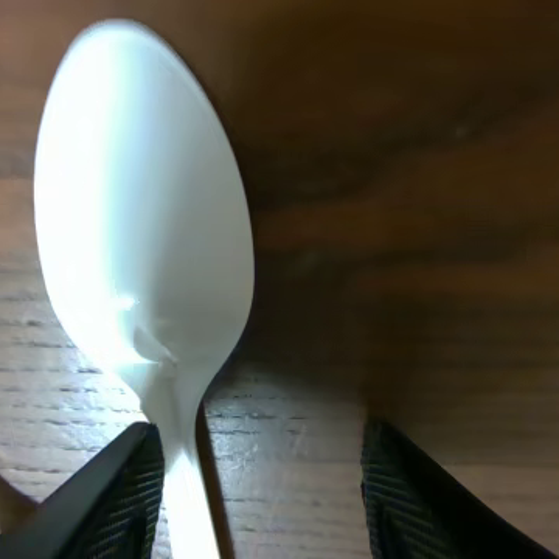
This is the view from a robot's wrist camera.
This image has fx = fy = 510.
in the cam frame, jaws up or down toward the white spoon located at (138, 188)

up

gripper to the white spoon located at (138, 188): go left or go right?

left

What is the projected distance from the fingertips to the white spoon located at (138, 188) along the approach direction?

roughly 0.3in

